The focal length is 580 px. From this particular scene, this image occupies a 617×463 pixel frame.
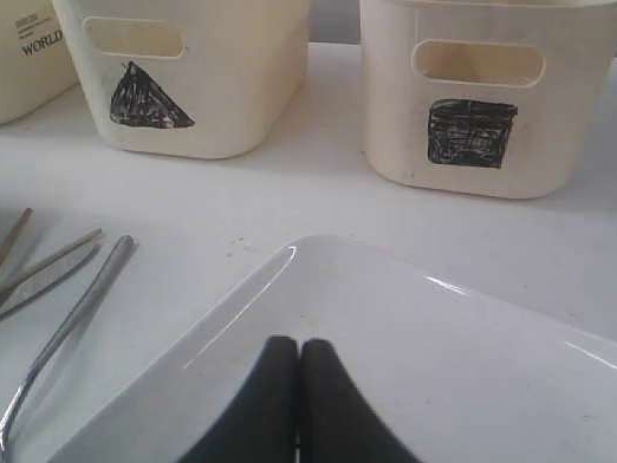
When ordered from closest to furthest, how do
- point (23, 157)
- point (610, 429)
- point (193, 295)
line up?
point (610, 429)
point (193, 295)
point (23, 157)

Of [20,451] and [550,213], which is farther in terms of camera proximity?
[550,213]

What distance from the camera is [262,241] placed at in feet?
1.413

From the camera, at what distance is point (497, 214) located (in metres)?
0.445

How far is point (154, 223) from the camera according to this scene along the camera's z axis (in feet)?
1.494

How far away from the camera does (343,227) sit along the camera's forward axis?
441 millimetres

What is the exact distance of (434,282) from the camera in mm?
384

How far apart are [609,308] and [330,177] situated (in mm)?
235

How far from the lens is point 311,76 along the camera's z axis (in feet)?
2.265

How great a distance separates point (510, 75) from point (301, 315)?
38.7 cm

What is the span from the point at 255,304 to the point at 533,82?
0.230 m

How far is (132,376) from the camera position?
0.333 m

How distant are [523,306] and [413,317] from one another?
0.227 ft

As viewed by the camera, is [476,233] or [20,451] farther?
[476,233]

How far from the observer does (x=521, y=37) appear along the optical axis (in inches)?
14.00

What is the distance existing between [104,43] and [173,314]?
0.798ft

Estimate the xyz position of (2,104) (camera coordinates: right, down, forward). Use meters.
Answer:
(-0.305, -0.127, 0.582)

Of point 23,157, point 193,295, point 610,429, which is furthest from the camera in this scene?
point 23,157

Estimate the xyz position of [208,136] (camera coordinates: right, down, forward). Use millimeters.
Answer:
(-87, -83, 504)

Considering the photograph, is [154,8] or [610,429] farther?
[154,8]

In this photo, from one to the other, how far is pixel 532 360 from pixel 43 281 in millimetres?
318

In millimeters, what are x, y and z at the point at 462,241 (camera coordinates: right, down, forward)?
(110, 7, 420)

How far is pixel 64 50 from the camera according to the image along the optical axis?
61.9cm
